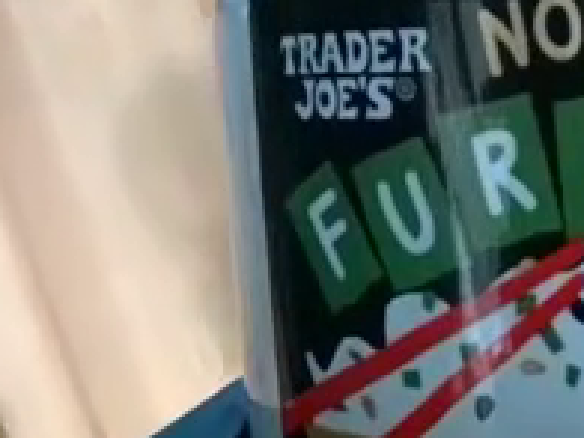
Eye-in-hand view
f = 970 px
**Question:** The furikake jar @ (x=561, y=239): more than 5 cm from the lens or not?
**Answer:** Yep.

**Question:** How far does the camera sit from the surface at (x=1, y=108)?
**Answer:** 54 cm.

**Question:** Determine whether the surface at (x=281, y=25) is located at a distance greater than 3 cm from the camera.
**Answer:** Yep.

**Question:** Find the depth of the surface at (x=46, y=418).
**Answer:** 45 cm.

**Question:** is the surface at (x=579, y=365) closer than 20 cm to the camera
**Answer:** Yep.

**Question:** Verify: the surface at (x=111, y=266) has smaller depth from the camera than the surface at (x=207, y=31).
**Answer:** Yep.

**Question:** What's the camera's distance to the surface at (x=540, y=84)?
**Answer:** 7 cm.

